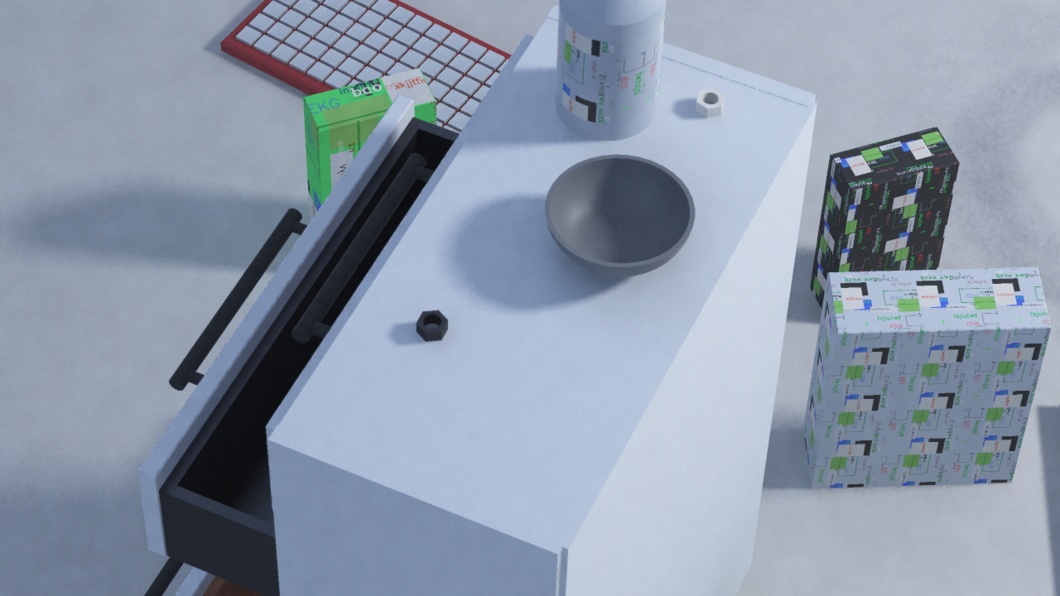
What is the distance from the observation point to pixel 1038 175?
244.1 cm

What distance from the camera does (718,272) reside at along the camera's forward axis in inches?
66.97

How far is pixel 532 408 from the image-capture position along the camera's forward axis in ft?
5.359

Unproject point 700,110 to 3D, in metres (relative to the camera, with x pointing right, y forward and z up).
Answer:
(0.105, 1.781, 0.116)

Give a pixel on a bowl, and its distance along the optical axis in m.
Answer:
(619, 214), 1.723 m

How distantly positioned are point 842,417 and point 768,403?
16.6 cm

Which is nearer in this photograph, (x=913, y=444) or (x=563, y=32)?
(x=563, y=32)

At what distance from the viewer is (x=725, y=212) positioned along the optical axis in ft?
5.681

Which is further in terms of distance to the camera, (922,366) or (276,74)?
(276,74)

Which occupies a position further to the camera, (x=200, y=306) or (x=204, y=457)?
(x=200, y=306)

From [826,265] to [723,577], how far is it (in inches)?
13.06

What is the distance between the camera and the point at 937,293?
6.906ft

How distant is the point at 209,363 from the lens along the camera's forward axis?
2.291 metres

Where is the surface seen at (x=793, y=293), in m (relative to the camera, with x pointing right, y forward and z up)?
(0.215, 2.351, 0.004)

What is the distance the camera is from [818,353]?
2172 mm

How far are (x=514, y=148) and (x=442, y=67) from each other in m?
0.734

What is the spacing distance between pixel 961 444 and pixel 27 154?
0.820 meters

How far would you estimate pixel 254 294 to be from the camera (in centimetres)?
233.8
